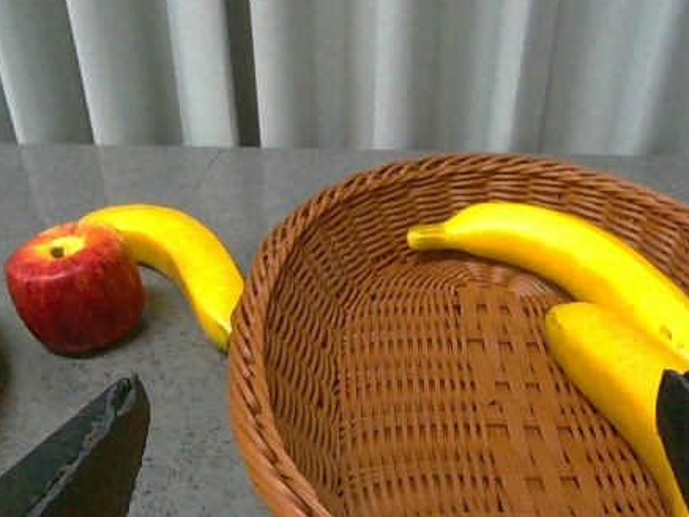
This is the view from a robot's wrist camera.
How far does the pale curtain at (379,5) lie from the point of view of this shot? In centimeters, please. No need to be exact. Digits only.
56
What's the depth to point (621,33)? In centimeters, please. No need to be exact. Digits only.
58
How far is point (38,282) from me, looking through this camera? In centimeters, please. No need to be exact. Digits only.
32
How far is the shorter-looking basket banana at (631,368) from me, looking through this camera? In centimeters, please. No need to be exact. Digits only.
27
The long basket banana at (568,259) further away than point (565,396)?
yes
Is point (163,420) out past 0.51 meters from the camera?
no
